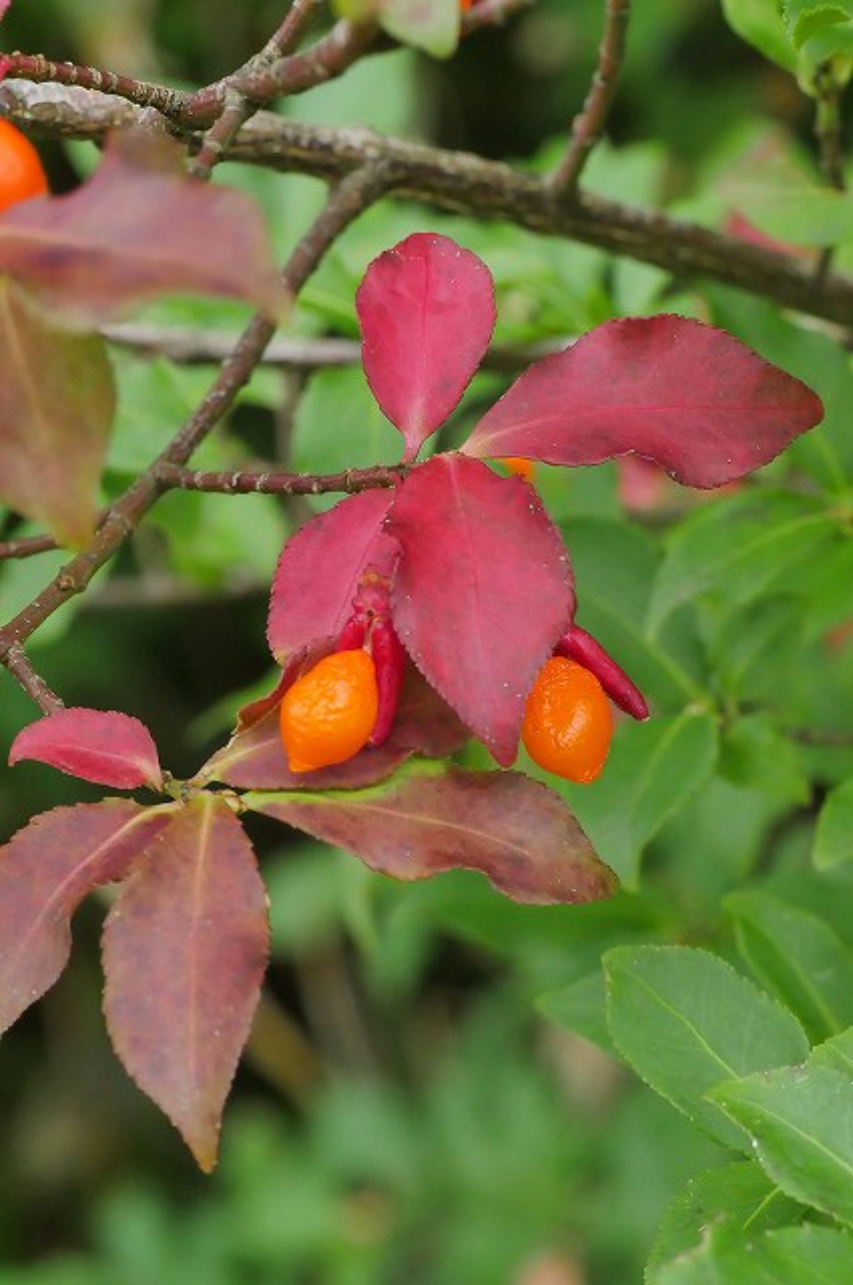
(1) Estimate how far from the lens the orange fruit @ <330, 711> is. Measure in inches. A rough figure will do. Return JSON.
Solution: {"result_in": 6}
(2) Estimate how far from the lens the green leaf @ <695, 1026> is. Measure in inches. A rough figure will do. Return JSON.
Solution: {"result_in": 7}
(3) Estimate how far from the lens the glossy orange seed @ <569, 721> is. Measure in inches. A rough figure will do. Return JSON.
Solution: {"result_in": 6}
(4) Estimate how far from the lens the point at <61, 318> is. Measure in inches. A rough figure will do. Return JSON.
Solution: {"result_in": 5}
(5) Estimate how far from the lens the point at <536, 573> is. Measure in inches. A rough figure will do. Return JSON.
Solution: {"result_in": 6}
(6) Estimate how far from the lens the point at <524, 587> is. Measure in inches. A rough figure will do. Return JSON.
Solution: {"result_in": 6}
